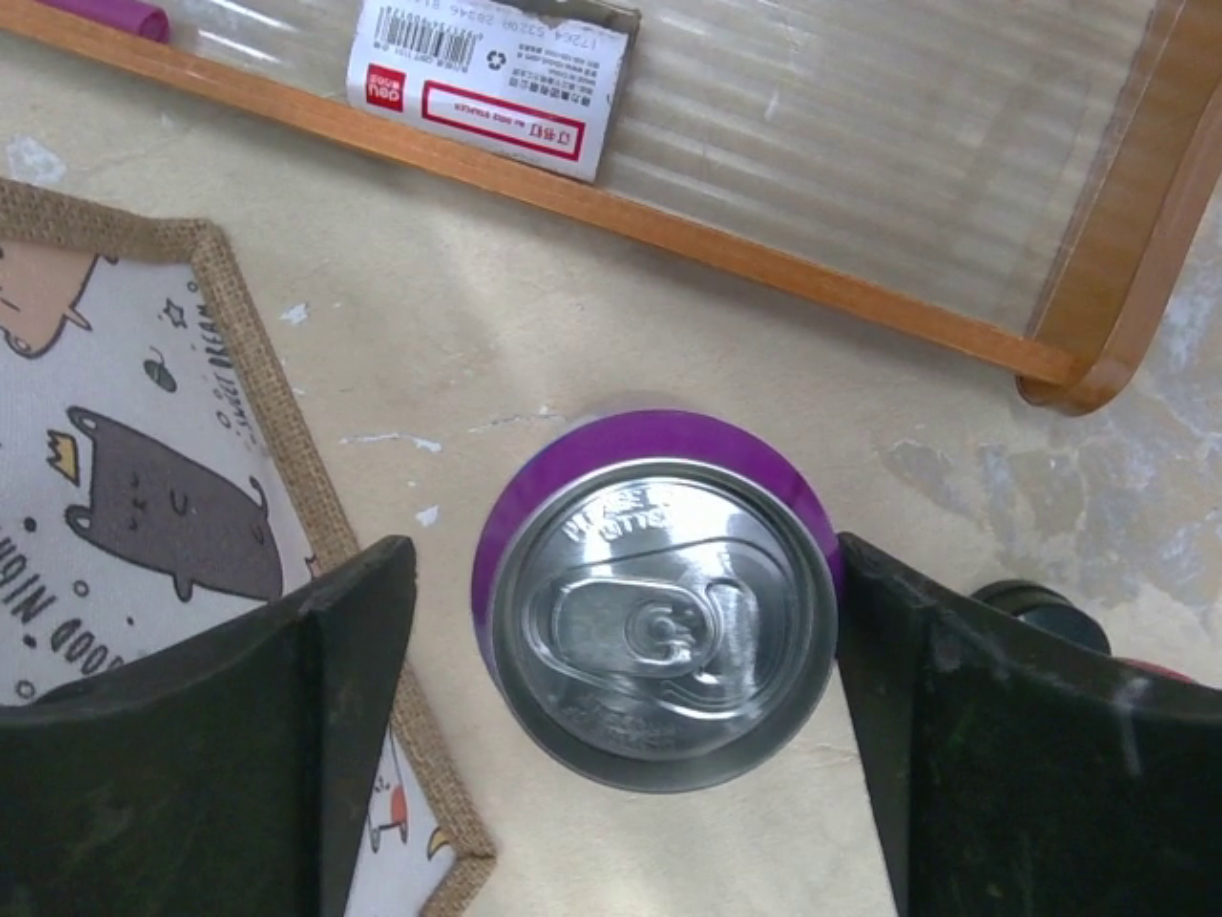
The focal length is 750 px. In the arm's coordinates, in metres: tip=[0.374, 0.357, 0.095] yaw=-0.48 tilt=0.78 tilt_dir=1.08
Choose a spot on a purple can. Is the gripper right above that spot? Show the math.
Purple can: pixel (659, 633)
Spot straight below the gripper: (617, 548)
Error right in the image ≈ 0.006 m
Error up in the image ≈ -0.006 m
Image right, in the arm's axes = (cos(yaw), sin(yaw)) = (cos(-0.48), sin(-0.48)) = (0.887, -0.462)
Image up, in the arm's axes = (-sin(yaw), cos(yaw)) = (0.462, 0.887)
Move = error right × image right + error up × image up = 0.006 × (0.887, -0.462) + (-0.006) × (0.462, 0.887) = (0.003, -0.008) m
New position = tip + move = (0.374, 0.357) + (0.003, -0.008) = (0.377, 0.349) m
Distance to move = √(0.003² + (-0.008)²) = 0.009 m
Lined up (within 0.02 m)? 0.009 < 0.02, so yes
